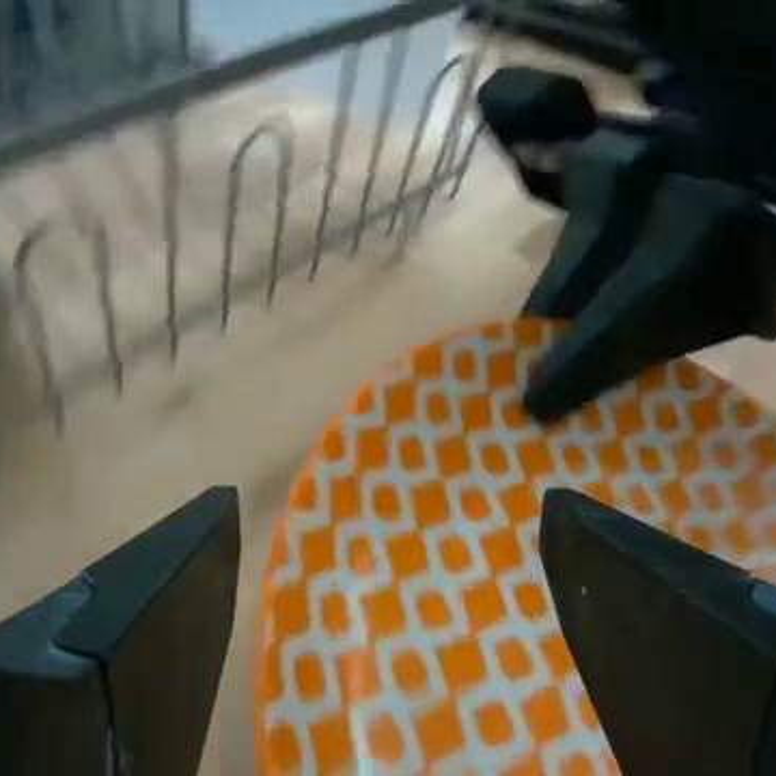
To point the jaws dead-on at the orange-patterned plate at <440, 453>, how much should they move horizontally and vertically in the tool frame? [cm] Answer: 2.0 centimetres to the right, 2.5 centimetres down
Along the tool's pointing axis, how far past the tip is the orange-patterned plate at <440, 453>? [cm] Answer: 7.8 centimetres
